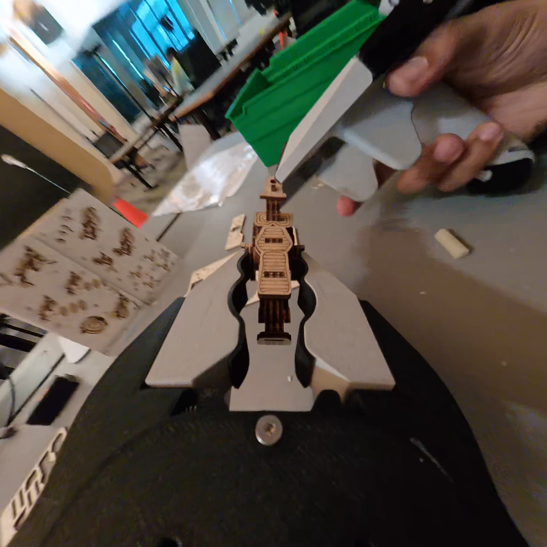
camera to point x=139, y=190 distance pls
Roughly 179.0 inches.

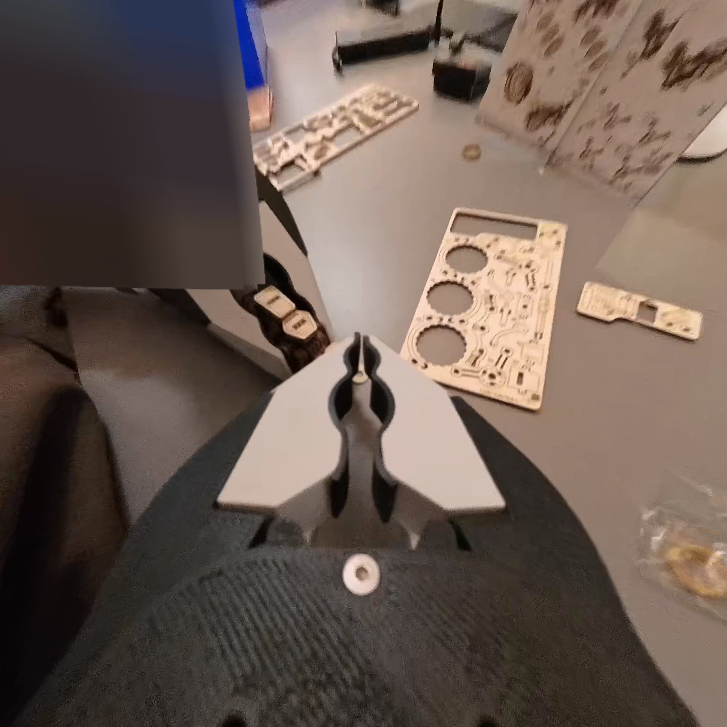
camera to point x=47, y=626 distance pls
Roughly 5.2 inches.

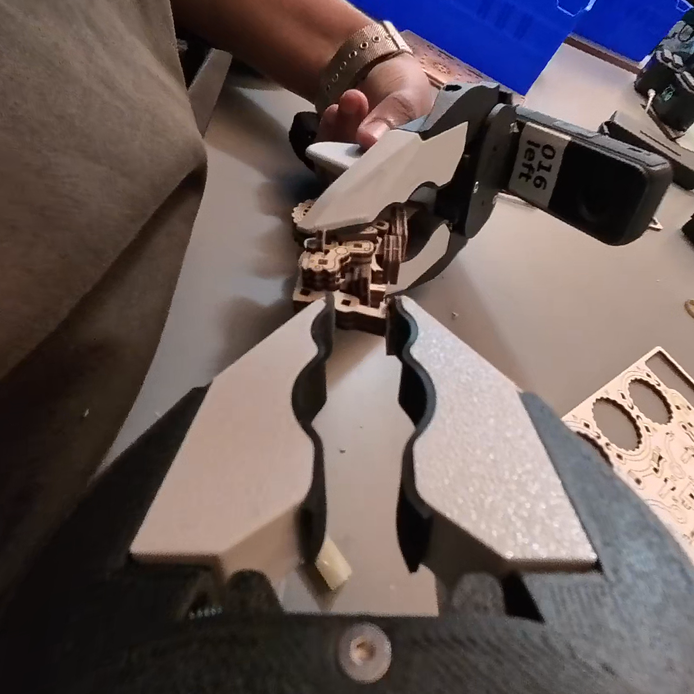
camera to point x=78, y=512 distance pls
Roughly 2.8 inches.

